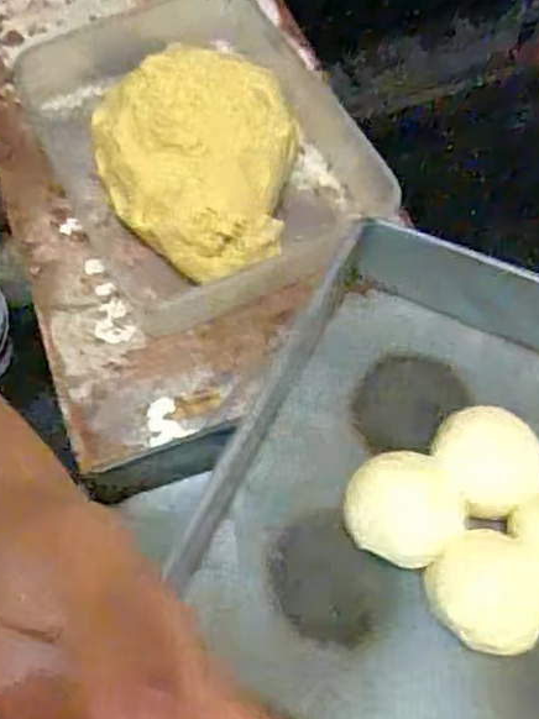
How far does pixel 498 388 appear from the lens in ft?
1.712

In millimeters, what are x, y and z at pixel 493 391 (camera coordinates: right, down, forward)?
(140, 19, 521)

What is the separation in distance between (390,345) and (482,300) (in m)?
0.064

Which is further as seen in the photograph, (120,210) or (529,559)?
(120,210)

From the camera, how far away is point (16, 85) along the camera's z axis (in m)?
0.863

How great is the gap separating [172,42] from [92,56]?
0.393 feet

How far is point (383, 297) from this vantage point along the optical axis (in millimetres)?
546

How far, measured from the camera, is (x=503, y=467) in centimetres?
46.8

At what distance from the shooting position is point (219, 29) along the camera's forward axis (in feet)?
2.898

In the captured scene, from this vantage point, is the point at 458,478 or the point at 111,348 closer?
the point at 458,478

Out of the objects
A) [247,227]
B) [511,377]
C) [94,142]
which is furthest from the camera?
[94,142]

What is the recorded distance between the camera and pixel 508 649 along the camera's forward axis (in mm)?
444

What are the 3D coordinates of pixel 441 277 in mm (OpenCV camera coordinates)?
(109, -54, 518)

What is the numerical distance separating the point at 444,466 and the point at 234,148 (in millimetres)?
431

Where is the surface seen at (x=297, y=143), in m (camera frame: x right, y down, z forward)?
(0.028, -0.236, 0.844)

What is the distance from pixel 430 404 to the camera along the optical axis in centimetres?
51.8

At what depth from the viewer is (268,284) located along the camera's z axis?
75.7cm

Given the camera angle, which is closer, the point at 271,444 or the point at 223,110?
the point at 271,444

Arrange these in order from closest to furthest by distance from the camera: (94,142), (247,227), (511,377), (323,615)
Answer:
(323,615) < (511,377) < (247,227) < (94,142)

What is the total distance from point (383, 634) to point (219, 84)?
565mm

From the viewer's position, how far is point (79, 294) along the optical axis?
2.480ft

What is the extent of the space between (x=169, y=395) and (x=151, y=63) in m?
0.347

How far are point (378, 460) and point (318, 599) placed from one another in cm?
8.8
